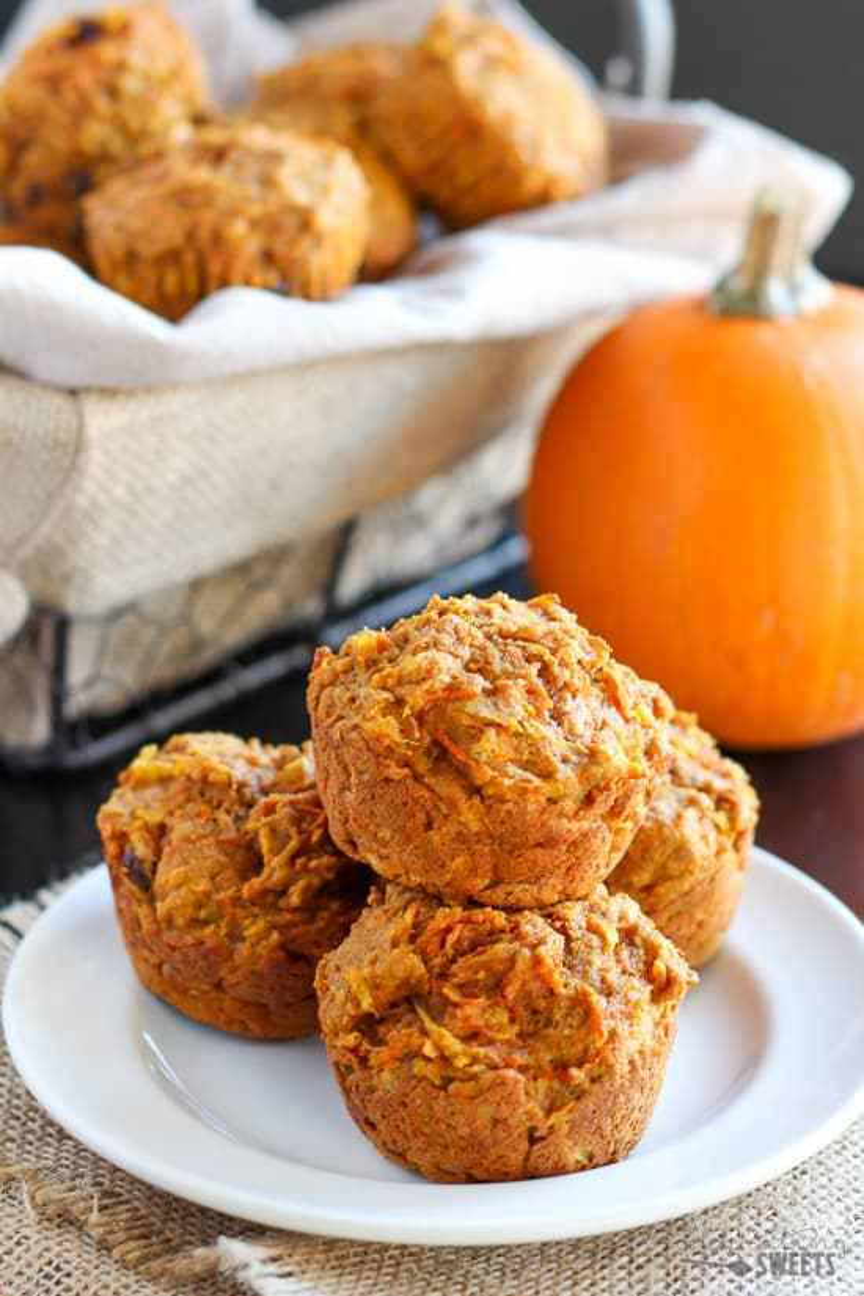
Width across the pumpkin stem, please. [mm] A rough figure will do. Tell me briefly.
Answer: 26 mm
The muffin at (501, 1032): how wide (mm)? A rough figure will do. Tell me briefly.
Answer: roughly 70 mm
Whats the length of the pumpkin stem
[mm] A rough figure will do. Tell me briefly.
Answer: I'd guess 36 mm.
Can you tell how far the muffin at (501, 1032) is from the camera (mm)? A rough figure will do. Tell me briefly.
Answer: About 552 mm.
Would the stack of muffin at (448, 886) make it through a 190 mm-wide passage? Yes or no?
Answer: Yes
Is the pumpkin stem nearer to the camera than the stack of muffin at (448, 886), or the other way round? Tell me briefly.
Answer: The stack of muffin sits closer.
